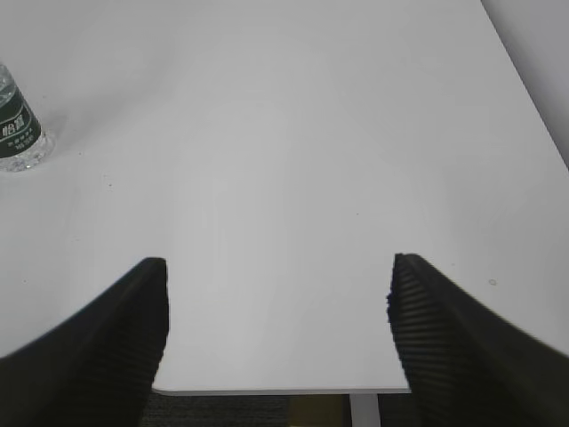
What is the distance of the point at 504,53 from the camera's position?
58.8 cm

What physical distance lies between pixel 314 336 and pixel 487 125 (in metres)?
0.323

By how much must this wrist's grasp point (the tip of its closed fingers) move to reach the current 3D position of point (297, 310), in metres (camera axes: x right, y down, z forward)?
(0.010, 0.070, 0.245)

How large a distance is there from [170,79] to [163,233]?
0.220 metres

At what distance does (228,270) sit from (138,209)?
111 millimetres

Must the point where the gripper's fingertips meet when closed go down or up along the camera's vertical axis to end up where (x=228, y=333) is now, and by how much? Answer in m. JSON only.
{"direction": "down", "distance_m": 0.084}

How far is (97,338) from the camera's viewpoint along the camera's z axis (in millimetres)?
79

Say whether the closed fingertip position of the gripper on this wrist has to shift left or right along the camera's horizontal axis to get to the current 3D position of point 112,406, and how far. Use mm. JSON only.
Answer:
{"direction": "left", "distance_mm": 32}

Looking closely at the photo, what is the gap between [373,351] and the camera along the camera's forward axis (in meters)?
0.349

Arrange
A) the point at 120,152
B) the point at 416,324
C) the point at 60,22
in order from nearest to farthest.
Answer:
1. the point at 416,324
2. the point at 120,152
3. the point at 60,22

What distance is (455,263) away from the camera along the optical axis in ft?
1.304

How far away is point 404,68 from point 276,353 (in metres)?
0.395

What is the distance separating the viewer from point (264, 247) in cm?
40.1

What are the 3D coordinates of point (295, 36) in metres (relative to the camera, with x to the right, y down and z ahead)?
(0.012, -0.218, 0.595)

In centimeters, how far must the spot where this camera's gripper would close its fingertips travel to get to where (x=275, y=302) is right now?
25.7

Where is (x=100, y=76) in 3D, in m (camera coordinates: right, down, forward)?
(-0.226, -0.147, 0.533)

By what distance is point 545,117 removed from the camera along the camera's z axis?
0.548 m

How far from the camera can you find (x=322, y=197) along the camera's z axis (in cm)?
43.6

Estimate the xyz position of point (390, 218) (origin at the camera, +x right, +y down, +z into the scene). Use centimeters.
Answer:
(10.1, 2.1, 42.5)

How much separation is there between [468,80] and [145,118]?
0.396m

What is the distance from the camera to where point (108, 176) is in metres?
0.443

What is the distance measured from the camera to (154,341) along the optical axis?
0.108 m

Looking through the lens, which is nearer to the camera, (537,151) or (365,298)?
(365,298)

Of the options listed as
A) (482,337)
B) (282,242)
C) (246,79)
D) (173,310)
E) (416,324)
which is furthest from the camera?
(246,79)

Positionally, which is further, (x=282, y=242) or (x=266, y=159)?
(x=266, y=159)

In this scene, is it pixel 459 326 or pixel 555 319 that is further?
pixel 555 319

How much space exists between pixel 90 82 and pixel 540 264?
52.2 cm
